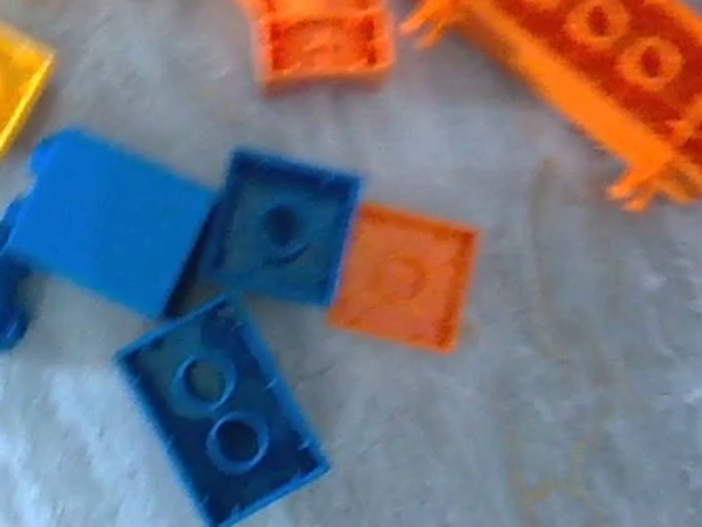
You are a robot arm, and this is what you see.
direct distance the flat orange tile at pixel (402, 275)–point (567, 454) ... 0.064m
spatial distance point (329, 264) to point (168, 486) ... 0.071m
the flat orange tile at pixel (402, 275) camera distance ... 0.207m
spatial distance point (492, 444) to point (600, 136) ... 0.084m
point (356, 157) z distance from camera ... 0.218m
distance from camera to point (168, 486) ... 0.204m
point (556, 203) camera range ... 0.223m
